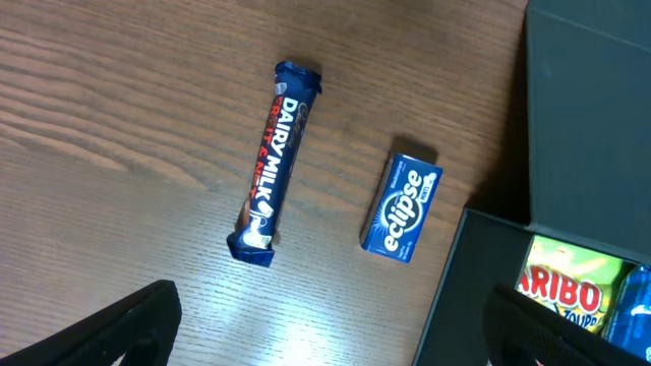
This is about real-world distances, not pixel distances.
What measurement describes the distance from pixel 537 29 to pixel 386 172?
0.160 metres

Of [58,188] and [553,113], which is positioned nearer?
[553,113]

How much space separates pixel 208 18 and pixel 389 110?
0.152 m

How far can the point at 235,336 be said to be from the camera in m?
0.268

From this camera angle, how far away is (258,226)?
0.234m

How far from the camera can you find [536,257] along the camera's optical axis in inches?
10.40

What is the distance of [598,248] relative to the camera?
0.643 ft

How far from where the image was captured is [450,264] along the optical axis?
0.270 metres

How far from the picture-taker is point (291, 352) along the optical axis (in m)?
0.273

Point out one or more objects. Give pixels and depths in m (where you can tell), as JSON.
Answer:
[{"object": "bar", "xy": [270, 162], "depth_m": 0.229}, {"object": "container wall", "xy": [478, 295]}, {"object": "eclipse box", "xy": [402, 206], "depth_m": 0.244}]

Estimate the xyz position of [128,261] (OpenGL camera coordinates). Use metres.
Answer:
(-0.156, -0.061, -0.256)

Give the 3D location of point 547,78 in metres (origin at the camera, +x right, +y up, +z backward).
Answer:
(0.157, 0.075, -0.234)

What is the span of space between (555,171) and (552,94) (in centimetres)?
6.2

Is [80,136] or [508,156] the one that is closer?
[80,136]

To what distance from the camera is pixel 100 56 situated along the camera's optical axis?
0.785 feet

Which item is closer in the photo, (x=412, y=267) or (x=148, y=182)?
(x=148, y=182)

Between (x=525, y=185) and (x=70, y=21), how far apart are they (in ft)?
1.217

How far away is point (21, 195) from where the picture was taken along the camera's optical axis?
0.245 metres
